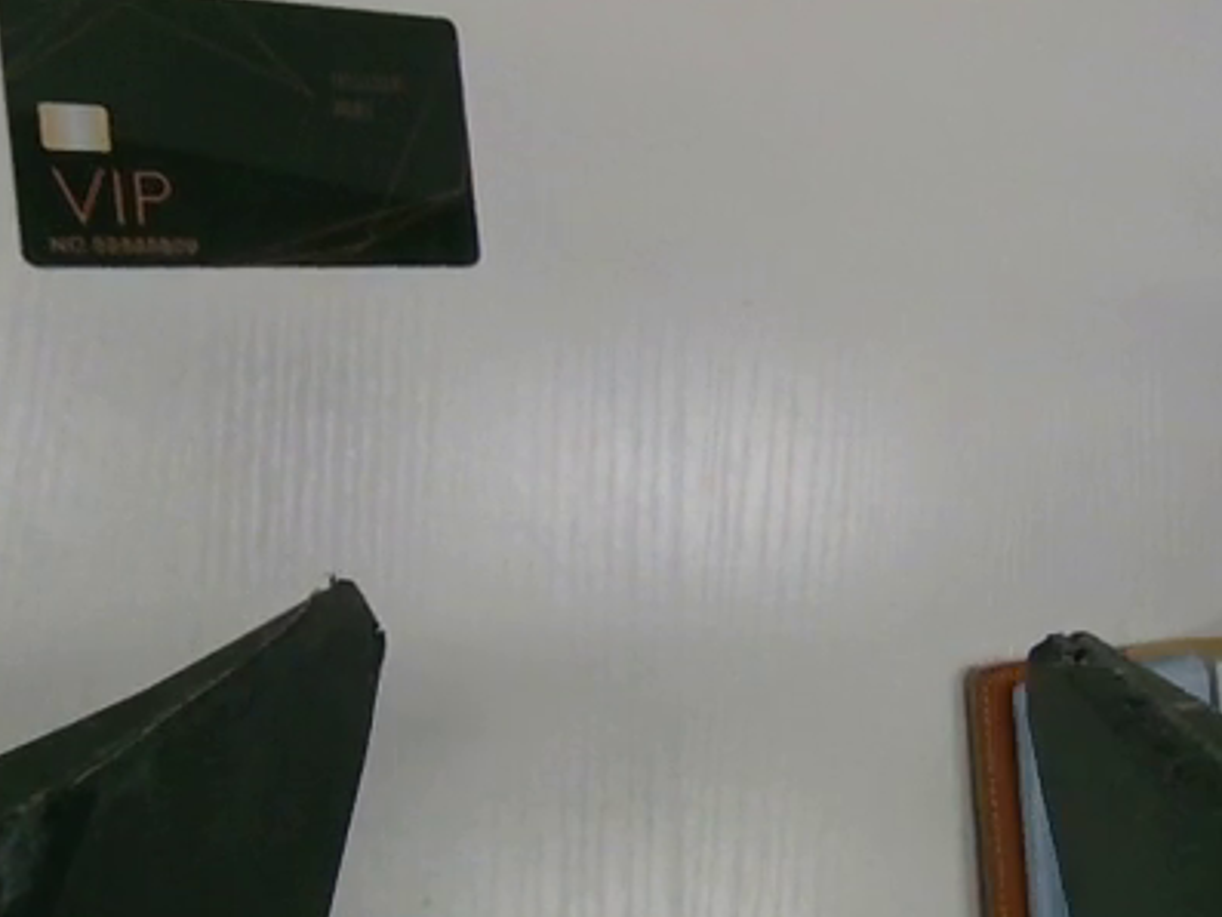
### Would a 4 cm slot accommodate the black card near 192,127 widthwise?
No.

### What's the depth of the black card near 192,127 in this frame? I need it in cm.
22.9

